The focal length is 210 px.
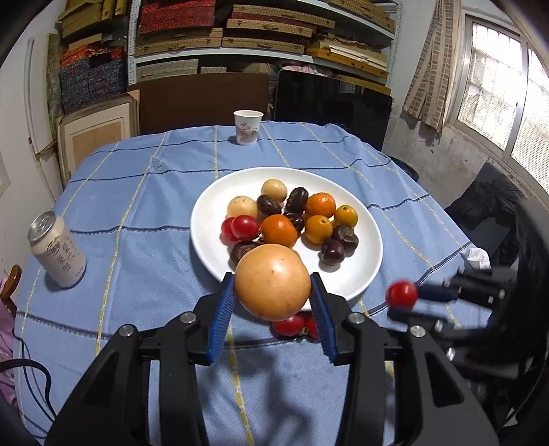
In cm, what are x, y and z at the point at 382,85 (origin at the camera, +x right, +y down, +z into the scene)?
(95.1, -120.1, 132.3)

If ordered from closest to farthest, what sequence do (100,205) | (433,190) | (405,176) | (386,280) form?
(386,280) → (100,205) → (405,176) → (433,190)

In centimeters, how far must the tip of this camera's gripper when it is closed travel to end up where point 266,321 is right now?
9.8

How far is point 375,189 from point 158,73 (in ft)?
4.41

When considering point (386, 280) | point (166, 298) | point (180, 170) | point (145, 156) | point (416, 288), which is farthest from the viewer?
point (145, 156)

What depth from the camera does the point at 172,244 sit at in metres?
0.26

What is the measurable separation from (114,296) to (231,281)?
190mm

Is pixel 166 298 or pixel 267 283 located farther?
pixel 166 298

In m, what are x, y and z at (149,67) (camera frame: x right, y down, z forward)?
(-0.744, -0.971, 0.845)

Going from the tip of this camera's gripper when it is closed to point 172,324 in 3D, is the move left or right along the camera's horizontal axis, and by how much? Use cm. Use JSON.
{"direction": "left", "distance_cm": 3.9}

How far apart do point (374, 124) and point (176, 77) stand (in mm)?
1489

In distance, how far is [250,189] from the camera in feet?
1.11

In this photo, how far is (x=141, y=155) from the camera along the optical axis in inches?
17.24

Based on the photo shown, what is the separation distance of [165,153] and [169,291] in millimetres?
375

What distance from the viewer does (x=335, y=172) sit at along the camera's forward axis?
0.46 m

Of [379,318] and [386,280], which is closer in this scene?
[379,318]

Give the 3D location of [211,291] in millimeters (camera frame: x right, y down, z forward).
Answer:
(-66, 72, 218)

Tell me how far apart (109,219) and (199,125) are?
1090 millimetres

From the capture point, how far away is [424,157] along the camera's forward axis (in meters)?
1.26

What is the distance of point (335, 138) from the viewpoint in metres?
0.65

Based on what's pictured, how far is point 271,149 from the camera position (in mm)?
516

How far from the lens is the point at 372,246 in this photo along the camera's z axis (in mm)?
268

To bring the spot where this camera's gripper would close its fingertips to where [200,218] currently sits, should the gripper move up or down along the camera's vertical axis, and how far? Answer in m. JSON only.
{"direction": "up", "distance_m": 0.045}

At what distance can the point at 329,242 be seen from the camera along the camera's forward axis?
252mm

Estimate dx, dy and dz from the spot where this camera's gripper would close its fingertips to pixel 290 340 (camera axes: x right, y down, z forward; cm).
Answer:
(2.0, 8.1, 6.1)

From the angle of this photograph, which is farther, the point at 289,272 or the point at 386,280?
the point at 386,280

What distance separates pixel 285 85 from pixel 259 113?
2.743 ft
